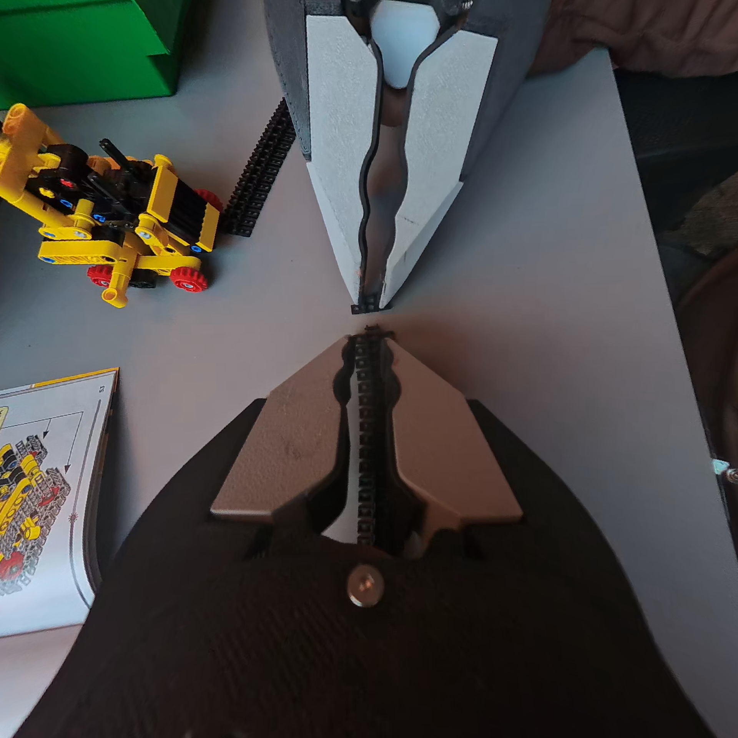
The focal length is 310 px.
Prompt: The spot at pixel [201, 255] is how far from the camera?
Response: around 182 millimetres

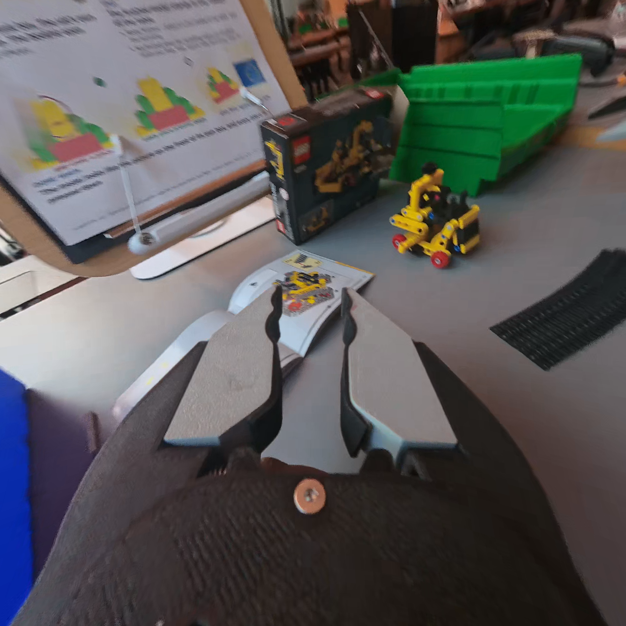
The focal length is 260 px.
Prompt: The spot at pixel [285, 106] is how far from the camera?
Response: around 321 millimetres

